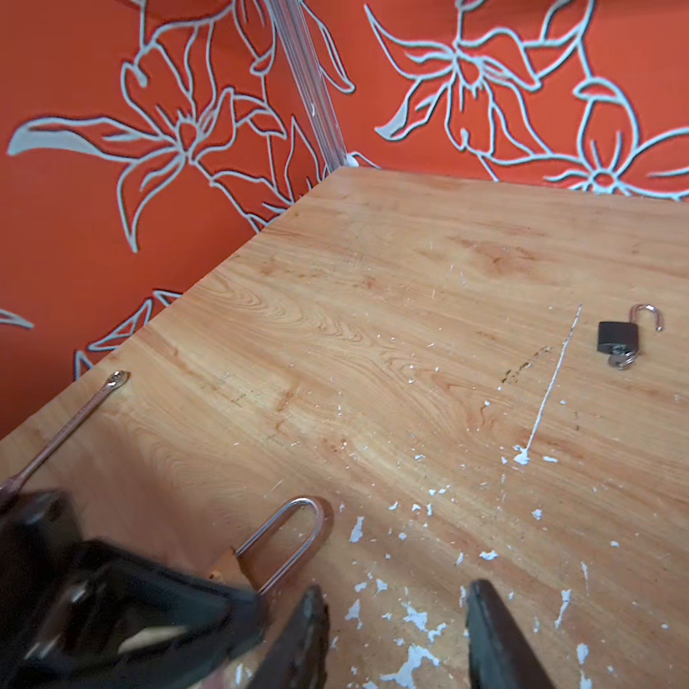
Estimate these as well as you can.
- Say the depth of the small black padlock near (618,339).
- roughly 36.6 cm
- Does the small black padlock near (618,339) appear on the right-hand side relative to the gripper? (Y/N)
- Y
